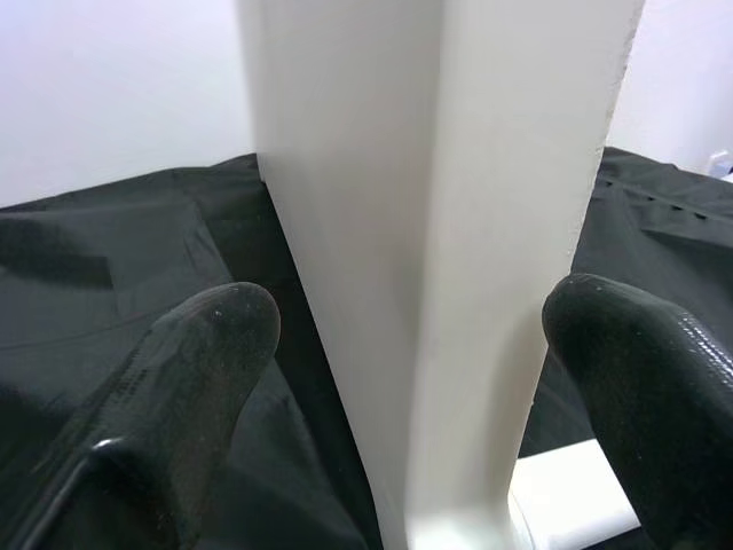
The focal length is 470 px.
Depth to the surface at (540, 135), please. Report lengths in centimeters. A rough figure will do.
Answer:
9 cm
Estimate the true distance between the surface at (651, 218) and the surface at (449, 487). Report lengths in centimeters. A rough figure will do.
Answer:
46 cm
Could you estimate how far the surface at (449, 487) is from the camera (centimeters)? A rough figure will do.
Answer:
14 cm
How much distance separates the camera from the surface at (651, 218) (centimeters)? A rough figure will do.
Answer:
49 cm
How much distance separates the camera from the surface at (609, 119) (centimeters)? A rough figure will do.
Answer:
9 cm
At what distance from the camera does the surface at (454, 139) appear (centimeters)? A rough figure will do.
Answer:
8 cm
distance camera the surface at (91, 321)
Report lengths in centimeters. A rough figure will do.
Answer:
33 cm
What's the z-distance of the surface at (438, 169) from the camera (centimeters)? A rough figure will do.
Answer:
9 cm
